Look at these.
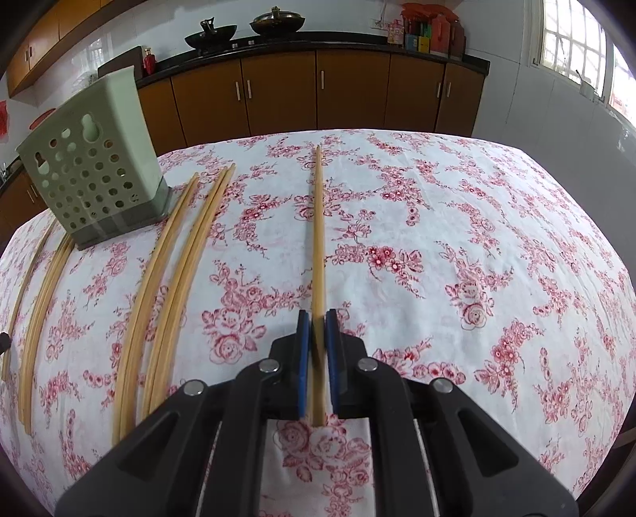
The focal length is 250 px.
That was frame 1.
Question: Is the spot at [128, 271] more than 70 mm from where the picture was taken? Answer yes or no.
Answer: Yes.

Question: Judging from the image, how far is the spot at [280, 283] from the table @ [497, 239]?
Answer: 186 mm.

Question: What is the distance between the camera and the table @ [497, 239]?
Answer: 173 mm.

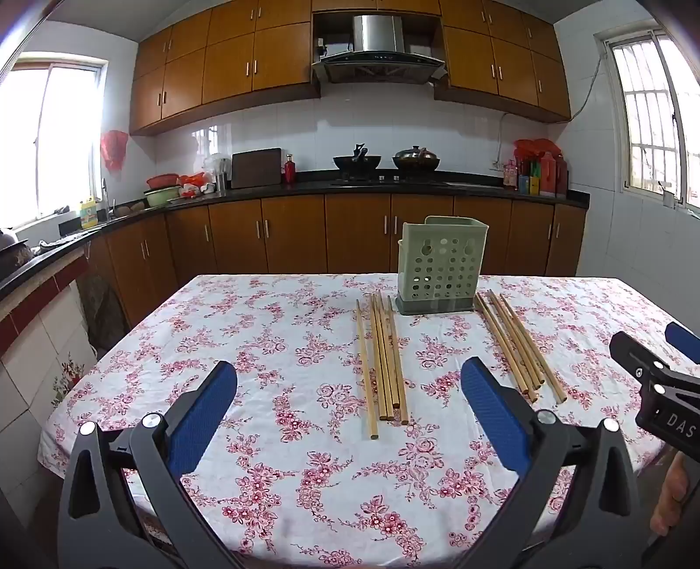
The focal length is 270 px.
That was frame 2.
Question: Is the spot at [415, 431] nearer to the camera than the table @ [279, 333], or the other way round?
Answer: The spot at [415, 431].

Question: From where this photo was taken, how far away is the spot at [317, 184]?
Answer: 1672 mm.

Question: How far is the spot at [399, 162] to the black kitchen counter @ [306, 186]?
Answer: 626 mm.

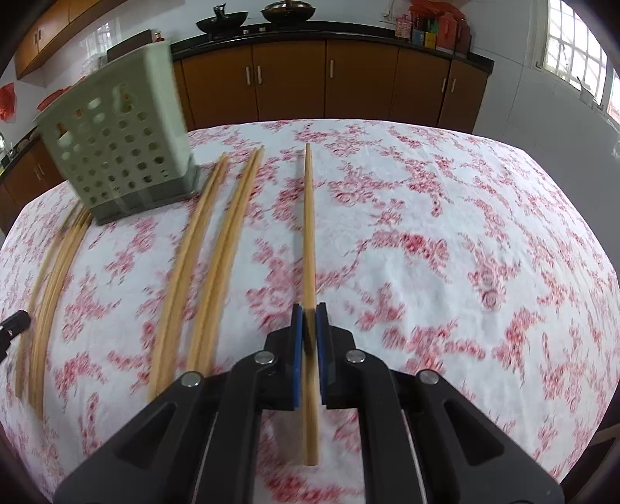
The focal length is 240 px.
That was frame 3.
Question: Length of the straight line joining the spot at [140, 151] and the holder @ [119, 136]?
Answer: 24 mm.

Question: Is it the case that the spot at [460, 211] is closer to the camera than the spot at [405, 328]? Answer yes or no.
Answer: No.

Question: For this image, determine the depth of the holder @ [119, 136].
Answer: 124 mm.

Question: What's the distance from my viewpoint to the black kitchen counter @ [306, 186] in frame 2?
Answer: 1548 mm.

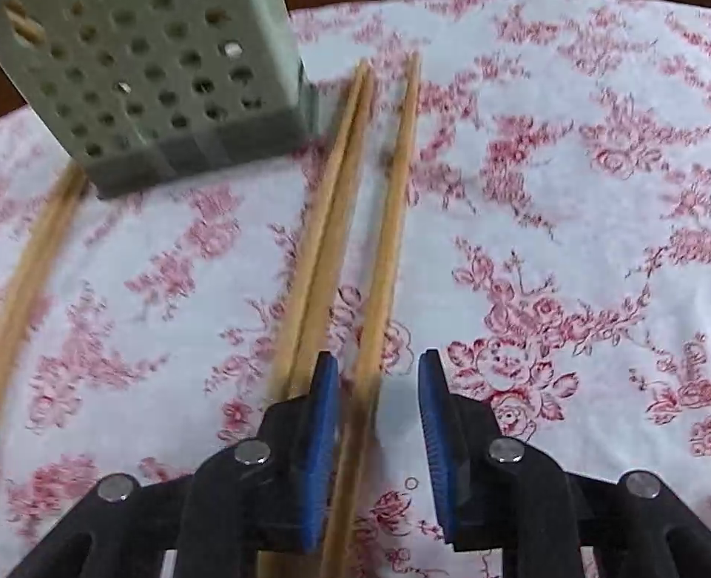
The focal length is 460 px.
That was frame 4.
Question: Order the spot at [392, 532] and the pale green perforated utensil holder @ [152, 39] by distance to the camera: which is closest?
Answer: The spot at [392, 532].

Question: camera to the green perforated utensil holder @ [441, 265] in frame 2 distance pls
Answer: 382 mm.

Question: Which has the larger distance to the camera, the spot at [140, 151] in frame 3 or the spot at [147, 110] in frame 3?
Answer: The spot at [140, 151] in frame 3.

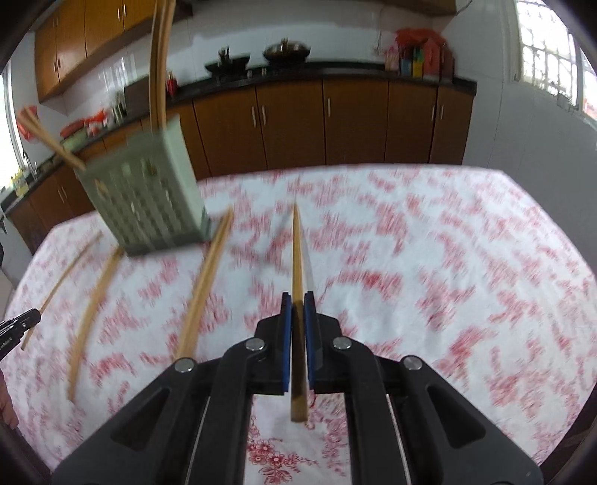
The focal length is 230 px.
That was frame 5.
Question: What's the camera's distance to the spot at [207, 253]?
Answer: 248 mm.

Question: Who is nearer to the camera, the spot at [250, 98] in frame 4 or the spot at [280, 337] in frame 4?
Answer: The spot at [280, 337] in frame 4.

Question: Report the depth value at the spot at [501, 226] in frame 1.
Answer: 186 mm.

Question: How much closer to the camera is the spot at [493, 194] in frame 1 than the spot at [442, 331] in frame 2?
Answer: 142 mm.

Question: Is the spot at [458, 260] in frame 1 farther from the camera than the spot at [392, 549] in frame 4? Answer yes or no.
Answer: Yes.

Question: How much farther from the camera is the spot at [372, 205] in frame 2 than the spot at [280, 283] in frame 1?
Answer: 1339 mm.

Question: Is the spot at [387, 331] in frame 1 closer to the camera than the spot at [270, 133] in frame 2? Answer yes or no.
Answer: Yes.

